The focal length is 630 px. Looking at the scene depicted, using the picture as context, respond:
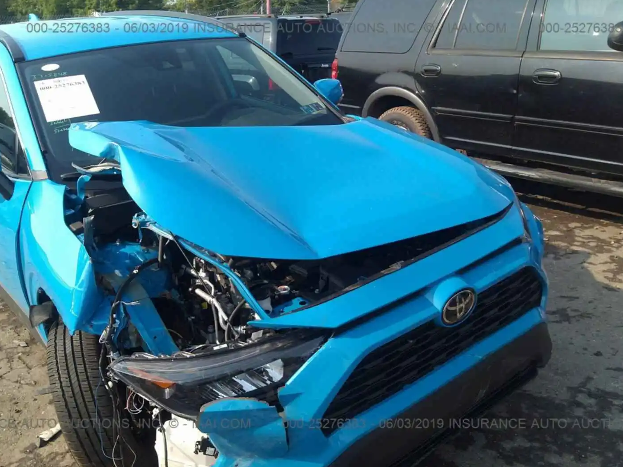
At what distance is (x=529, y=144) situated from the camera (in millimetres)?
5289

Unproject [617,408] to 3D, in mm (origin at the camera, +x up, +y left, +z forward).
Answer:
(-838, -1458, 3047)

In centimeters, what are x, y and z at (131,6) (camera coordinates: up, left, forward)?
(1662, 1322, 4586)

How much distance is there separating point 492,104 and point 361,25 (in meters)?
1.81

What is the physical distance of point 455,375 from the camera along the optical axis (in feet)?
7.31

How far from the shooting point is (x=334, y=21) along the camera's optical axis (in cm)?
1150

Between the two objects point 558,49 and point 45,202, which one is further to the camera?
point 558,49

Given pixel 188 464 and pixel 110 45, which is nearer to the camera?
pixel 188 464

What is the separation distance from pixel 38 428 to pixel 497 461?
88.2 inches

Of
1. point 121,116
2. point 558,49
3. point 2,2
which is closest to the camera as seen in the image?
point 121,116

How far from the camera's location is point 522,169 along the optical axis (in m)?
5.41

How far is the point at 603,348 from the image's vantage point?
11.6 feet

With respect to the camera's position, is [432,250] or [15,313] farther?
[15,313]

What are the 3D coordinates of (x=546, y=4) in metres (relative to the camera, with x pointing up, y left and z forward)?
(1.83, -1.87, 5.23)

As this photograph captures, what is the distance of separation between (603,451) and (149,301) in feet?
6.76

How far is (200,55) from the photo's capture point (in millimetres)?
3632

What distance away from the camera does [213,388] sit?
1898 millimetres

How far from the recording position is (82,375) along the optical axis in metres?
2.37

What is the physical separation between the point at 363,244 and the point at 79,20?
2633mm

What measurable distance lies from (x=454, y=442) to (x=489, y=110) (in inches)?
134

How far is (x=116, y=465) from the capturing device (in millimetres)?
2385

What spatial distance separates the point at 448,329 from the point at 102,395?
1.33 m

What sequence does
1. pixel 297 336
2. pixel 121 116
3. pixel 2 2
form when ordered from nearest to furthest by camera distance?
pixel 297 336, pixel 121 116, pixel 2 2
